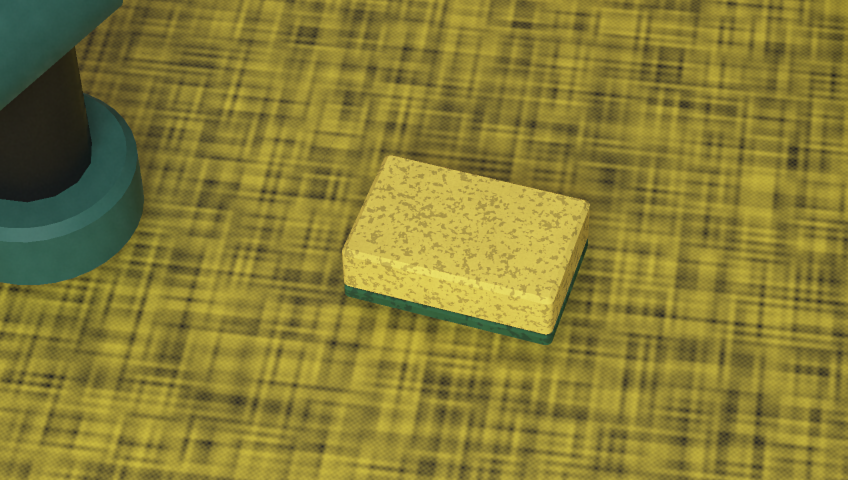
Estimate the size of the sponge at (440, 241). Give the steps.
Physical size ~ 9.1 cm
Edge pixels: (356, 221), (576, 275)
Apparent size = sqrt((576 - 356)**2 + (275 - 221)**2) = 227 px
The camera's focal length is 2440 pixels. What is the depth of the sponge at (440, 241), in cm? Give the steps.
Distance from the camera = focal length * physical size / apparent size = 2440 * 9.1 / 227 = 97.8 cm
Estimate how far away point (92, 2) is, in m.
0.929
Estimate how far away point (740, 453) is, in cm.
94.2
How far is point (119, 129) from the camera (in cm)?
101.0
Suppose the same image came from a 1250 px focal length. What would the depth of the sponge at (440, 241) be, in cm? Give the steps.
Distance from the camera = focal length * physical size / apparent size = 1250 * 9.1 / 227 = 50.1 cm
